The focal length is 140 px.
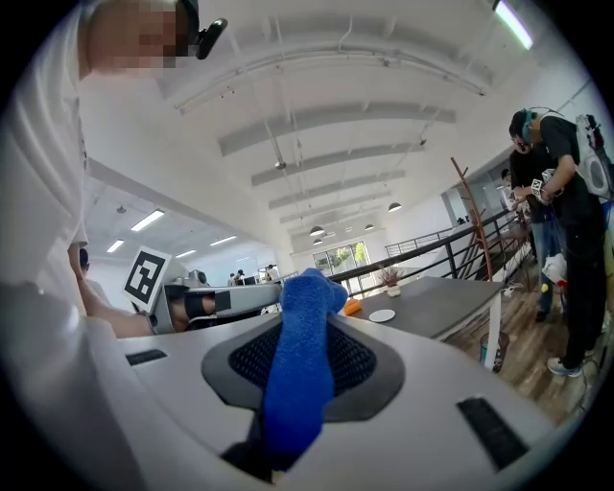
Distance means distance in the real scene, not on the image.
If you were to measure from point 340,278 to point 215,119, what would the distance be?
3.001m

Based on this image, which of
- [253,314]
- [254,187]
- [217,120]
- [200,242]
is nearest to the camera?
[253,314]

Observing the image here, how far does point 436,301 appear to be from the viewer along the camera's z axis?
0.659 metres

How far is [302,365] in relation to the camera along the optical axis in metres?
0.069

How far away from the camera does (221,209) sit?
2.186 m

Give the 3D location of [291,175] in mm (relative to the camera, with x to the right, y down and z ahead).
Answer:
(-418, -1866, 3756)

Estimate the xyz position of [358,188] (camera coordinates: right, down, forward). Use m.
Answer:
(2.071, -2.181, 5.418)

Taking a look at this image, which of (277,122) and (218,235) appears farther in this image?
(218,235)

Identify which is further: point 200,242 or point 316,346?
point 200,242

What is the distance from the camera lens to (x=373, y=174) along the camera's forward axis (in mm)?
4891

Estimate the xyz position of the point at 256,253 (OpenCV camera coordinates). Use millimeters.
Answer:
(-2133, 459, 6023)

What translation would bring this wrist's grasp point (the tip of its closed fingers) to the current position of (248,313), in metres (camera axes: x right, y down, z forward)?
(-0.060, 0.028, 0.046)

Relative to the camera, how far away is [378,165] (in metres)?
4.312

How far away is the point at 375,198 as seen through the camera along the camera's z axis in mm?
6214

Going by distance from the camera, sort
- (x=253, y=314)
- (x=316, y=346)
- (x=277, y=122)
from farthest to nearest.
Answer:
(x=277, y=122) > (x=253, y=314) > (x=316, y=346)

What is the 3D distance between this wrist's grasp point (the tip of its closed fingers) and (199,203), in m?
2.176

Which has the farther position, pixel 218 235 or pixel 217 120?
pixel 218 235

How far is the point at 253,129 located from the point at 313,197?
324.5 cm

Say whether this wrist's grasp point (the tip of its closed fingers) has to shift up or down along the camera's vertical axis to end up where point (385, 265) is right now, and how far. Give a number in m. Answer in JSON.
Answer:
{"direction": "down", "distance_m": 0.169}

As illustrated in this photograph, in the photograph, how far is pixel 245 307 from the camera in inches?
5.43

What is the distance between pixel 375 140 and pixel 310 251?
569.3 centimetres

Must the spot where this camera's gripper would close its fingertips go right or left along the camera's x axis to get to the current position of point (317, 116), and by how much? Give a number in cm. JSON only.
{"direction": "right", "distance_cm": 20.6}

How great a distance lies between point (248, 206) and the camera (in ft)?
11.367

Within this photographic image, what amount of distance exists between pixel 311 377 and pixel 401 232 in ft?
25.745

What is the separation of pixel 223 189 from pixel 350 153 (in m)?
3.394

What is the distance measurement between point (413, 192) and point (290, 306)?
6687mm

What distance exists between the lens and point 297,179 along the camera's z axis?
4248 mm
